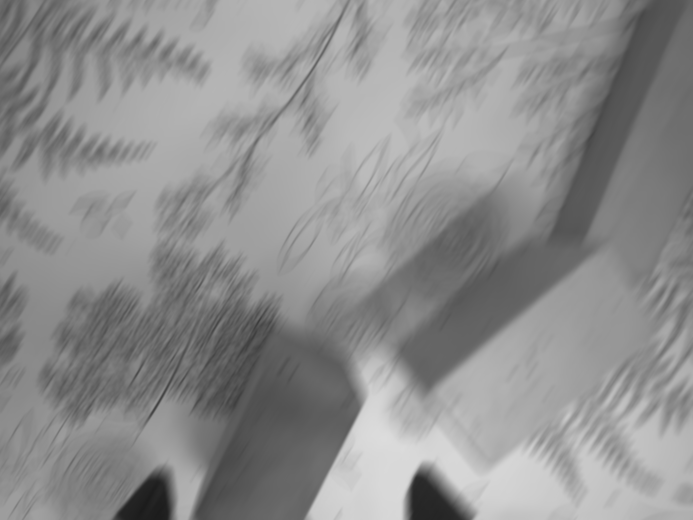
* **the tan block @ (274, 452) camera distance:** 10 cm
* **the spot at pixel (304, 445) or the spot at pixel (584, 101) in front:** the spot at pixel (304, 445)
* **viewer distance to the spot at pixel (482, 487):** 14 cm
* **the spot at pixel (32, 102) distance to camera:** 10 cm
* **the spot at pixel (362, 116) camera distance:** 12 cm
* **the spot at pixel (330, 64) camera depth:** 12 cm
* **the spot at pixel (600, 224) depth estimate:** 12 cm
